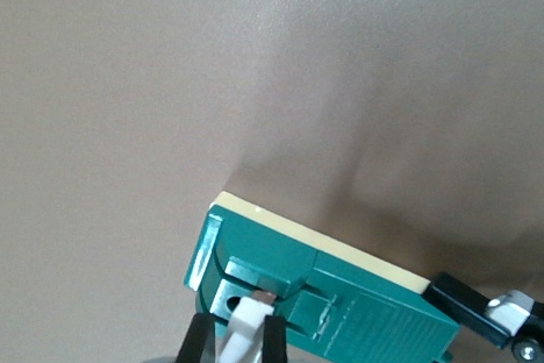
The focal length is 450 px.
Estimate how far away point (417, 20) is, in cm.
17.7
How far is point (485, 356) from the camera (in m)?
0.22
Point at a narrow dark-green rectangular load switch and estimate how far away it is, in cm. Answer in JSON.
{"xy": [353, 308], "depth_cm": 19.0}
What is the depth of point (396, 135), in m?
0.19
